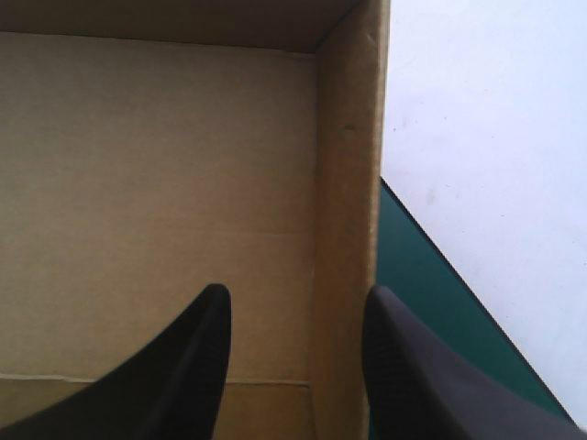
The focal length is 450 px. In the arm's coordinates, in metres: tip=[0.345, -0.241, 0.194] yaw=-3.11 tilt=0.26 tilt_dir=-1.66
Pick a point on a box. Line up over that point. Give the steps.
Box: at (190, 144)
Going straight down, the gripper lands at: (287, 236)
Error right in the picture ≈ -0.051 m
Error up in the picture ≈ 0.047 m
Picture right, in the arm's axes = (cos(yaw), sin(yaw)) = (cos(-3.11), sin(-3.11)) = (-1.000, -0.032)
Picture up, in the arm's axes = (-sin(yaw), cos(yaw)) = (0.032, -1.000)
Move = error right × picture right + error up × picture up = -0.051 × (-1.000, -0.032) + 0.047 × (0.032, -1.000) = (0.053, -0.045) m
New position = tip + move = (0.345, -0.241) + (0.053, -0.045) = (0.398, -0.286) m
Length of the move = √(0.053² + (-0.045)²) = 0.070 m
Lined up before the move (within 0.02 m)? 0.070 ≥ 0.02, so no
